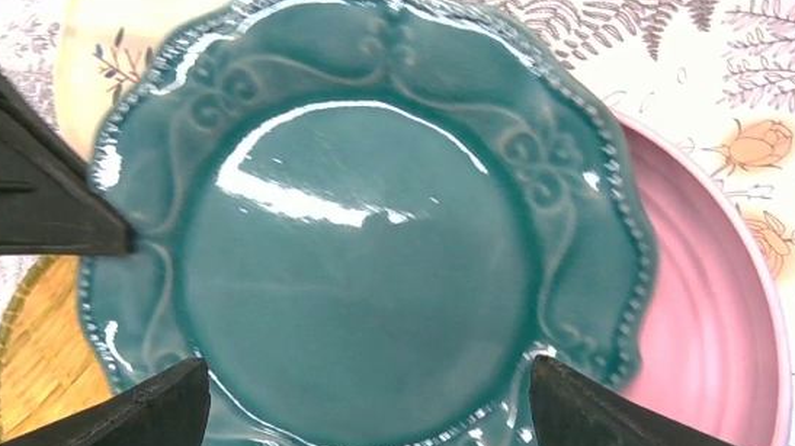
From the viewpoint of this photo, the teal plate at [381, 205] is 7.9 inches away.
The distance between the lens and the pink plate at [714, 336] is 7.9 inches.
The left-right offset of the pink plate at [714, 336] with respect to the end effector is 4.8 inches right.
